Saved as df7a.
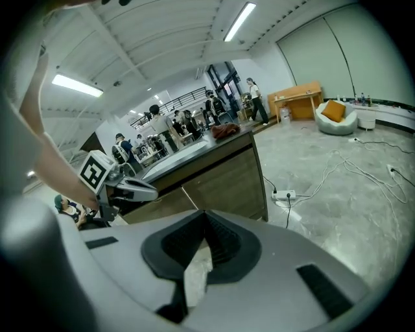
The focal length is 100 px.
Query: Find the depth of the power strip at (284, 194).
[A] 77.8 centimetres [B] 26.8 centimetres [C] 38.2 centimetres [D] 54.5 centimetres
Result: A
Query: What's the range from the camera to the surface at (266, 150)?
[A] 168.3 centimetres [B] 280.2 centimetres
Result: A
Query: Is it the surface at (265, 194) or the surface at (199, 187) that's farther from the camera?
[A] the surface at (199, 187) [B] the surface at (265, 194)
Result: B
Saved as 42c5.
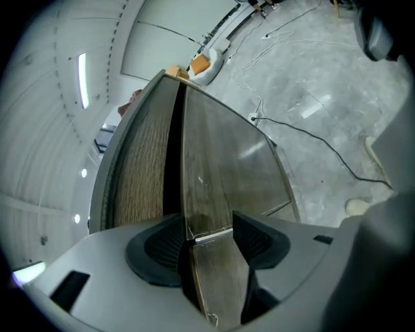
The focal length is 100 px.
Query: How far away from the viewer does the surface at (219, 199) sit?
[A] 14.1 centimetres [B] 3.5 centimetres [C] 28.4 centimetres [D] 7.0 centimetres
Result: A
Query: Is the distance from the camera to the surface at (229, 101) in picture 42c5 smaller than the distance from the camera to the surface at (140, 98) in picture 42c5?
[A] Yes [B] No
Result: B
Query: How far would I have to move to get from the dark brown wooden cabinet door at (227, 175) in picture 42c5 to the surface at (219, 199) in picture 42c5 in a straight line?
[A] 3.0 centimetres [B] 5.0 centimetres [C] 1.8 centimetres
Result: B
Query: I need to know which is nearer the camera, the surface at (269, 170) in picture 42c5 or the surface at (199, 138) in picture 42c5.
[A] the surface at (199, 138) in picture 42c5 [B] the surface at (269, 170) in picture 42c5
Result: A
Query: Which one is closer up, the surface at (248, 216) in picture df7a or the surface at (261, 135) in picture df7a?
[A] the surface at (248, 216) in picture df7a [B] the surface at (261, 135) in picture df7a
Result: A
